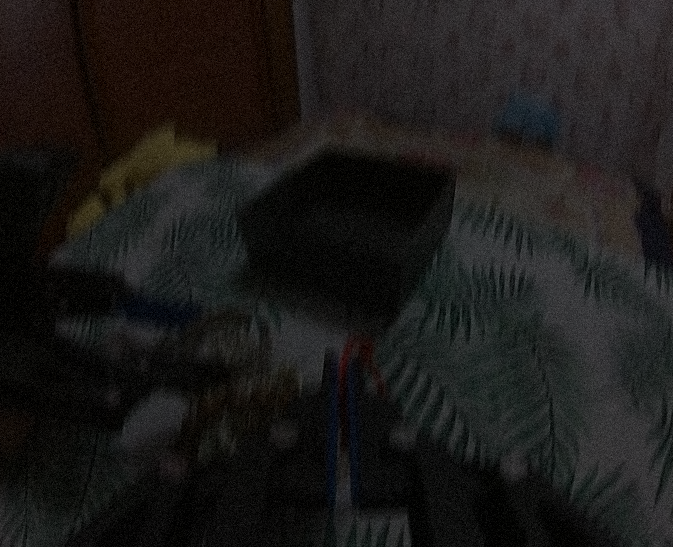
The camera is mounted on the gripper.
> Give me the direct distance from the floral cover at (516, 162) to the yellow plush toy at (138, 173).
It's about 1.178 meters.
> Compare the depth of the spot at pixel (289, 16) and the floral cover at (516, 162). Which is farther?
the spot at pixel (289, 16)
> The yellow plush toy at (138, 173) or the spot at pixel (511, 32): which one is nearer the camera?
It looks like the yellow plush toy at (138, 173) is nearer.
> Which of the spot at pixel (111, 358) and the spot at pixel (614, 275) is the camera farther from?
The spot at pixel (614, 275) is more distant.
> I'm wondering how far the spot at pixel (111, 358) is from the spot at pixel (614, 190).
Around 1.410 meters.
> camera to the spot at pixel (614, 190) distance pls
Somewhere near 0.949 meters.
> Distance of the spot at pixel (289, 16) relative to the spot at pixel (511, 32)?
approx 1.369 meters
